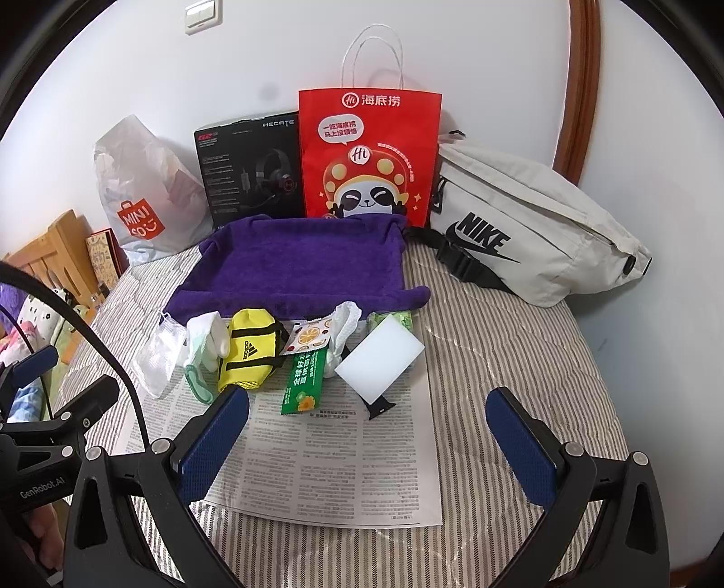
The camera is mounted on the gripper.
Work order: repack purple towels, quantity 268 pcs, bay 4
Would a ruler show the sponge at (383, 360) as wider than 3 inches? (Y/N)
N.
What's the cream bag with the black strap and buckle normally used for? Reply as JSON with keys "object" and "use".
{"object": "cream bag with strap", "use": "carrying personal items on the body"}
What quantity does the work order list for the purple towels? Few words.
268 pcs
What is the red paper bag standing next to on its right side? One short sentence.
The red paper bag is next to a cream Nike bag.
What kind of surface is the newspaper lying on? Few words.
A striped, quilted fabric cover
